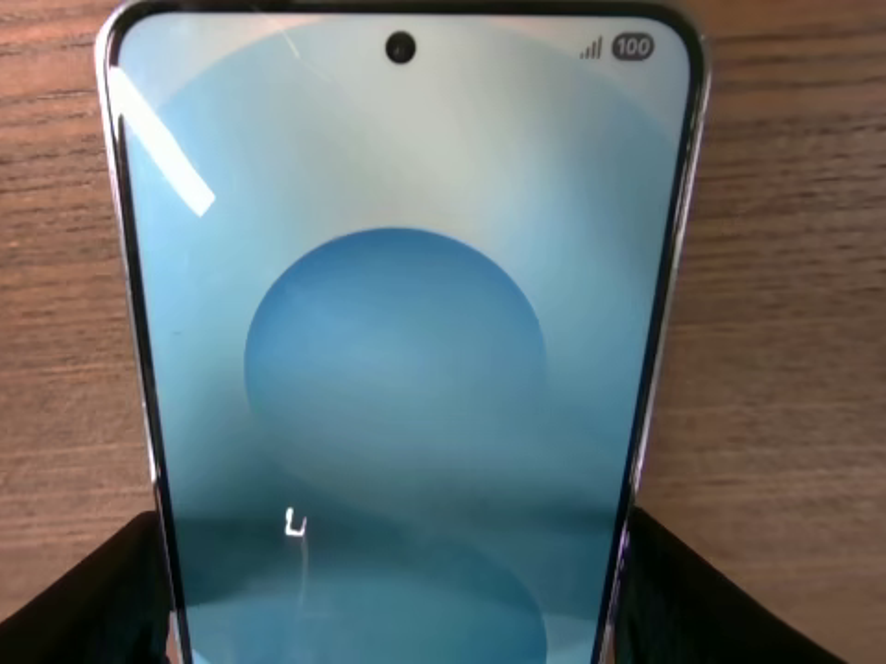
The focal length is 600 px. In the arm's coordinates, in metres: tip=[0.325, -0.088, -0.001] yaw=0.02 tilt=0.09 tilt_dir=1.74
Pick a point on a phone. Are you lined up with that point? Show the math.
Phone: pixel (401, 172)
Where the gripper would land: (386, 544)
Gap right in the picture ~ 0.001 m
Gap up in the picture ~ 0.057 m
Picture right, in the arm's axes = (cos(yaw), sin(yaw)) = (cos(0.02), sin(0.02)) = (1.000, 0.020)
Picture up, in the arm's axes = (-sin(yaw), cos(yaw)) = (-0.020, 1.000)
Move = gap right * picture right + gap up * picture up = 0.001 * (1.000, 0.020) + 0.057 * (-0.020, 1.000) = (0.000, 0.057) m
Goal = tip + move = (0.325, -0.088) + (0.000, 0.057) = (0.325, -0.031) m
Length of the move = sqrt(0.000**2 + 0.057**2) = 0.057 m
Lined up (within 0.02 m)? 0.057 >= 0.02, so no
